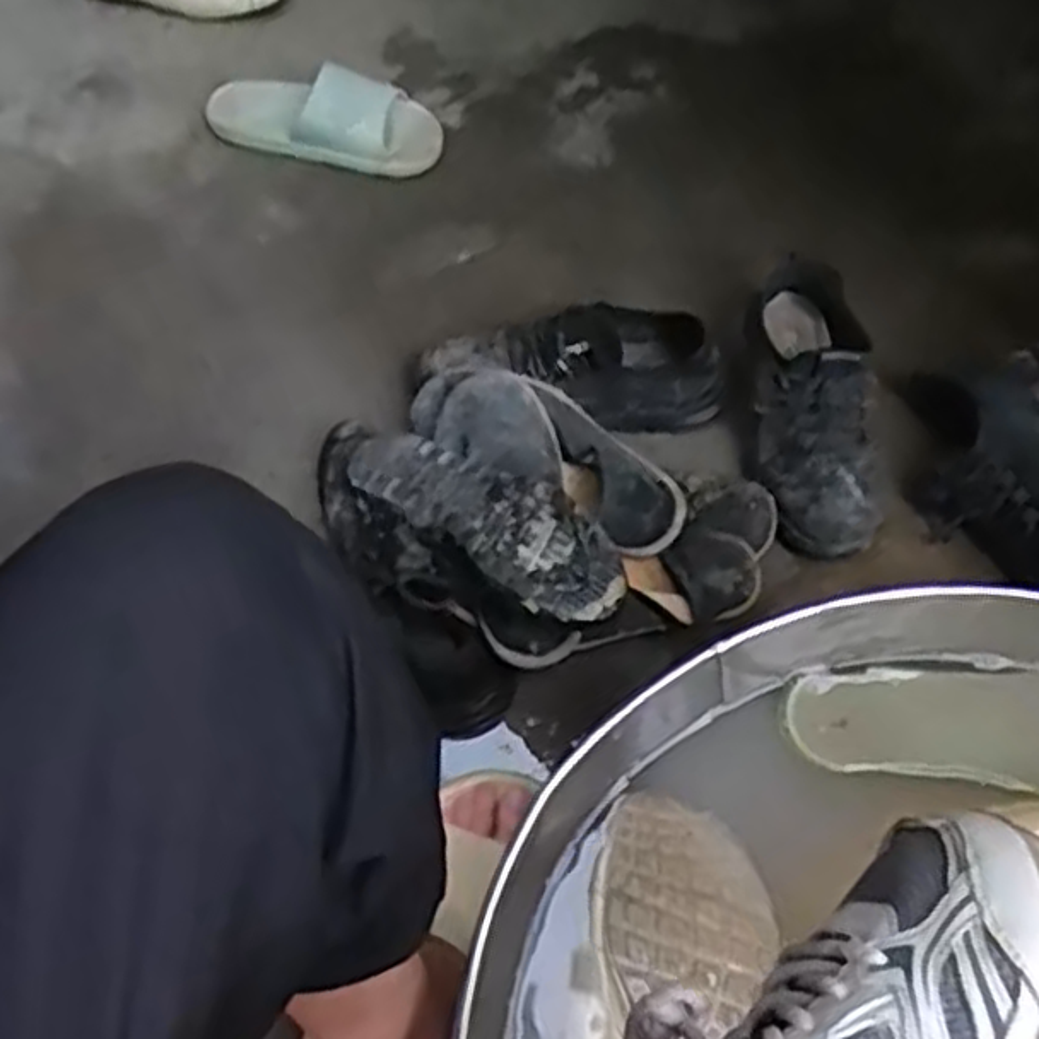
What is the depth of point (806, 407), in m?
0.821
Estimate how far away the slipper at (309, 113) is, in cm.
105.7
